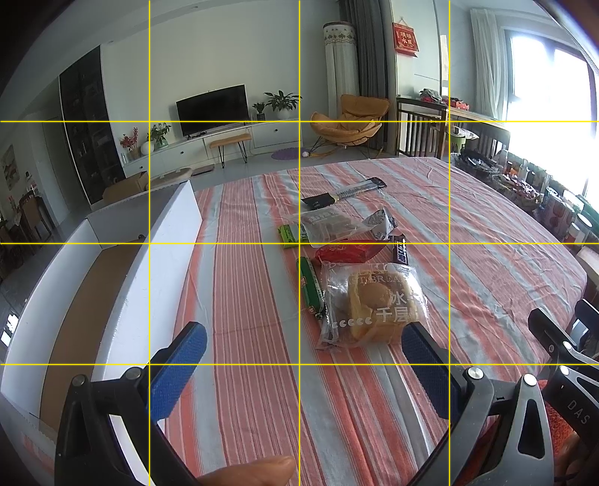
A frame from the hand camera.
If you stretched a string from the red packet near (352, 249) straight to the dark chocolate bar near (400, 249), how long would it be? ~9.3 centimetres
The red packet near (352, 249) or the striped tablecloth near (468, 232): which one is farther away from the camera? The striped tablecloth
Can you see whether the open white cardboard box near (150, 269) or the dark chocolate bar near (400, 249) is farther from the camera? The dark chocolate bar
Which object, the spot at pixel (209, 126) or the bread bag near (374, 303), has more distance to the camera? The spot at pixel (209, 126)
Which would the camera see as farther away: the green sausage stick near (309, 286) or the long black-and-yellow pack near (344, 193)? The long black-and-yellow pack
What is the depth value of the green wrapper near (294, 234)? ~36.8 centimetres
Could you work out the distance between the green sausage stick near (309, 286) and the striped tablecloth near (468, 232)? ~33.5 centimetres
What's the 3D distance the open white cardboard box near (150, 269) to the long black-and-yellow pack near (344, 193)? ~39.7 centimetres
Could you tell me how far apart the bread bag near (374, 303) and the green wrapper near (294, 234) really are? ~19.5 centimetres
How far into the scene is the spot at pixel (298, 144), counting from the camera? ~265.5 centimetres
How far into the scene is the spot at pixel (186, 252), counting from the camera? ~34.6 centimetres
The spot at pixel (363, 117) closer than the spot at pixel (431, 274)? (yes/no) No
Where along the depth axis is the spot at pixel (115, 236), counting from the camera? ~39.7 centimetres
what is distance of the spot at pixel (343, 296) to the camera ~22.9 centimetres
